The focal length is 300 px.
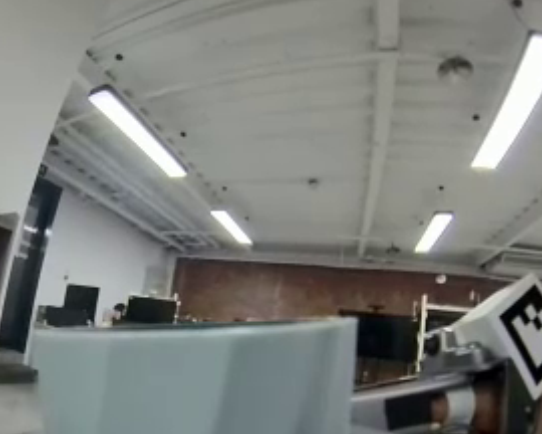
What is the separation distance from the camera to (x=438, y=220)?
320.1 cm

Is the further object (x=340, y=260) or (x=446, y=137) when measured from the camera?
(x=340, y=260)

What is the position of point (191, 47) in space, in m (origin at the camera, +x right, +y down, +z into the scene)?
(-0.491, -1.207, 2.024)

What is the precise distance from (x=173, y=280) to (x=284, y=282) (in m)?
1.955

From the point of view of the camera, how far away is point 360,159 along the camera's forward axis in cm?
312.5

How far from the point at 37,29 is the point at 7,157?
547 mm

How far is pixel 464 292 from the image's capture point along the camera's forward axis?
457.0cm

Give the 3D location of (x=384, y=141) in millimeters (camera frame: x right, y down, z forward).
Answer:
(898, -603, 2484)

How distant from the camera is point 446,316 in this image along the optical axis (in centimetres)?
412.1

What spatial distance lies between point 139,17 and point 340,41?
127.2cm

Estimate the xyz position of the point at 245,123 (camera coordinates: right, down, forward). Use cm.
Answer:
(-20.5, -84.2, 277.5)

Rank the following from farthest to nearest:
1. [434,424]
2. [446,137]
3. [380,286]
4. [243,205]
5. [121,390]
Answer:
[380,286] → [243,205] → [446,137] → [434,424] → [121,390]

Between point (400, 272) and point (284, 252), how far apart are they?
6.169 feet

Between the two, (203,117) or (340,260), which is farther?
(340,260)

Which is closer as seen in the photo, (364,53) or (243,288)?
(364,53)

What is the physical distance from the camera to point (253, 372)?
0.205 feet

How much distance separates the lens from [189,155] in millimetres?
3270

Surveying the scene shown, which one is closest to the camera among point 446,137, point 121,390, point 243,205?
point 121,390

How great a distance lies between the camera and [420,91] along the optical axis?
7.373ft

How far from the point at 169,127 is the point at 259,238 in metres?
2.674

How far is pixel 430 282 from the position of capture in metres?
4.698

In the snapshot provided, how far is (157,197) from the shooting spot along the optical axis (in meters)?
3.943

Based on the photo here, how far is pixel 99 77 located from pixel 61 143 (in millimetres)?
1222
